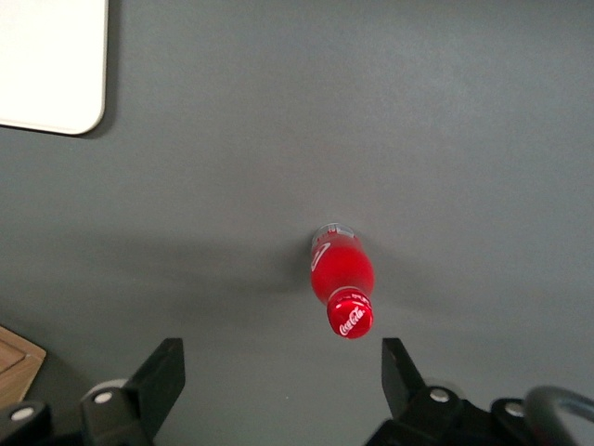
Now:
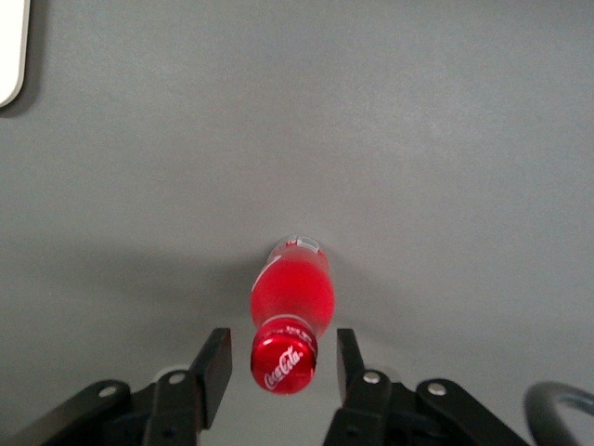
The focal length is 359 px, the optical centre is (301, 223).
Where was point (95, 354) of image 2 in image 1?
[172, 327]
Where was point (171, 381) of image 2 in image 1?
on the gripper
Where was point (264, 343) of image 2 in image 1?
[338, 304]
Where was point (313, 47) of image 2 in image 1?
[341, 67]
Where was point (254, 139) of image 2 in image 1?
[295, 146]
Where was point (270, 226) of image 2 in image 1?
[311, 217]
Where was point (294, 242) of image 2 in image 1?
[334, 230]
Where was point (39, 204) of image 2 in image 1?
[121, 208]
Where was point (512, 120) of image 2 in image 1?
[510, 119]
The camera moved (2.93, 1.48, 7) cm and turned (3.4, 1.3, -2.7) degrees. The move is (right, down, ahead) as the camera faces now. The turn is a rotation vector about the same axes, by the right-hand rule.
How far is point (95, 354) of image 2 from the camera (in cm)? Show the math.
In image 1: (172, 327)
Lens distortion: small
With the camera's turn undone = (172, 327) rotated by (-3.4, -1.3, 2.7) degrees = (155, 345)
Shift in x = 155 − 95 = 60 px
Pixels from centre = 155 − 301 = -146 px
Depth = (focal length × move right − pixels from centre × move ahead) / shift = (359 × 2.93 − (-146) × 7) / 60 = (1051.87 − (-1022)) / 60 = 2073.87 / 60 = 34.6 cm
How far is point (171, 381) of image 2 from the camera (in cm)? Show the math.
In image 1: it moves with the camera, so can't triangulate
Estimated depth ≈ 10.7 cm
